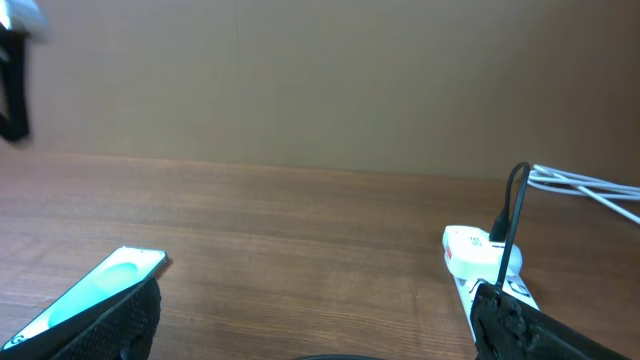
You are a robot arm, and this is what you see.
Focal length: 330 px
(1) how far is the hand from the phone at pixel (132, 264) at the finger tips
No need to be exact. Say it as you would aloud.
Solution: thirty-five centimetres
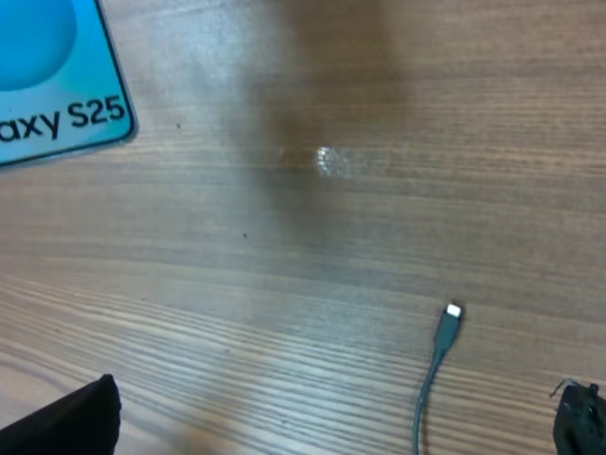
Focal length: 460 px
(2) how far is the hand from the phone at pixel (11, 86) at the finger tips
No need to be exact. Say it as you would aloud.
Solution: sixteen centimetres
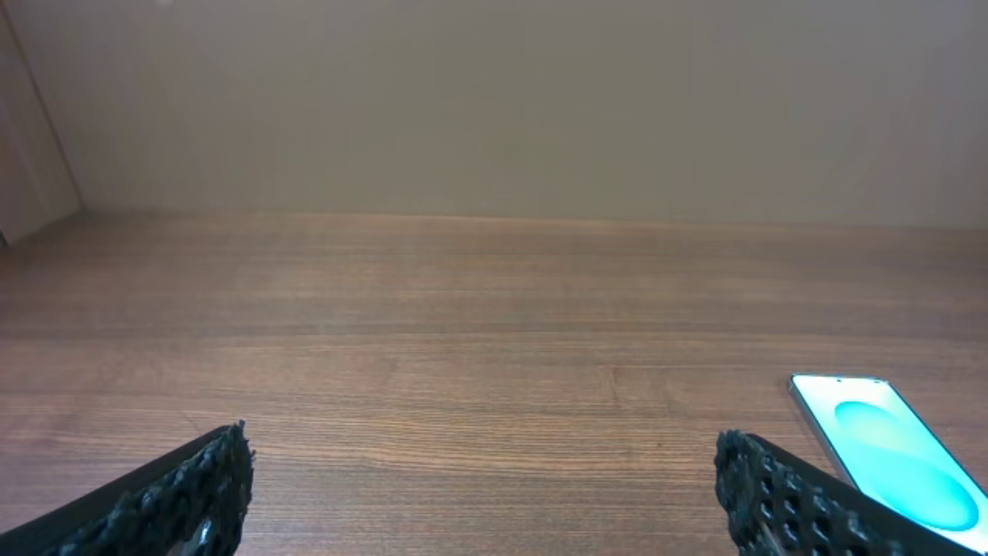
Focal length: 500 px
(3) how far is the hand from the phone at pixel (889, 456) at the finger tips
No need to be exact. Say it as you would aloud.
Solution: thirty-three centimetres
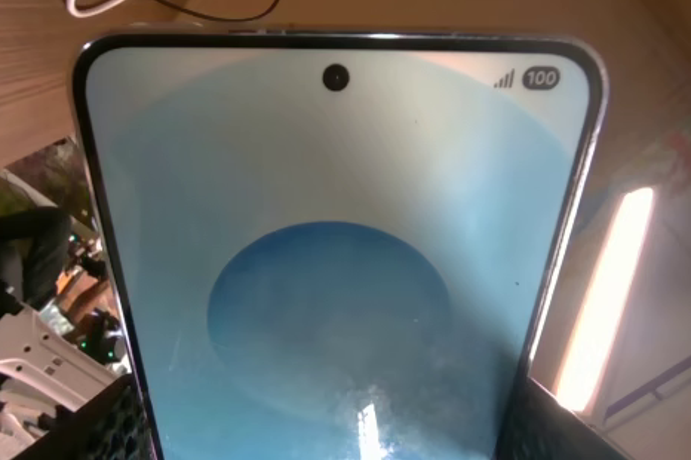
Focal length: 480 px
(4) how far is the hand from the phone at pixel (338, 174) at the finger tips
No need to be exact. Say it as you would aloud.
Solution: five centimetres
